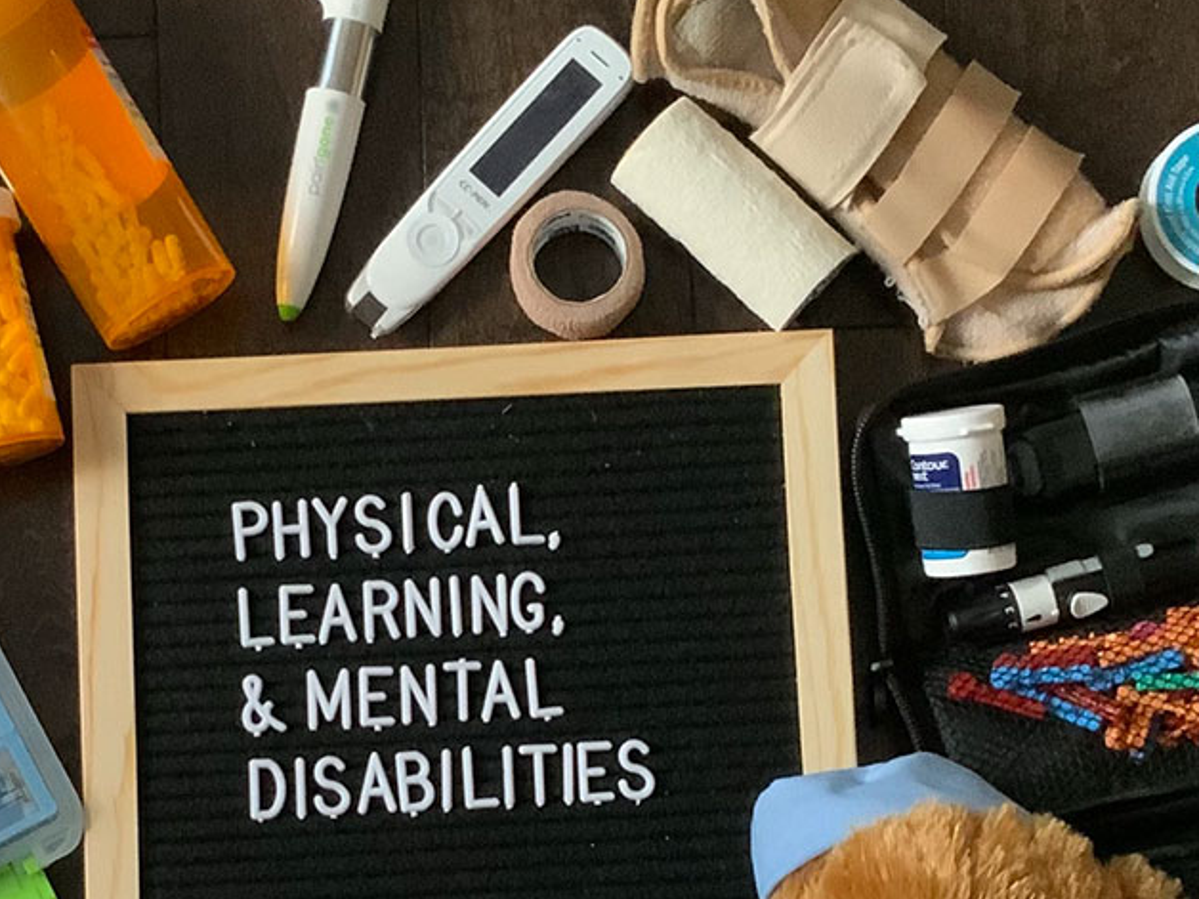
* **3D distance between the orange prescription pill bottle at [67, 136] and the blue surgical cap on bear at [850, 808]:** 33 cm
